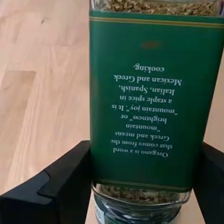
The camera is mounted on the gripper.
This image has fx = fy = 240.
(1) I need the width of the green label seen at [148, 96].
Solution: About 3.9 centimetres
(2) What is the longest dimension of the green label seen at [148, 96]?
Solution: About 5.8 centimetres
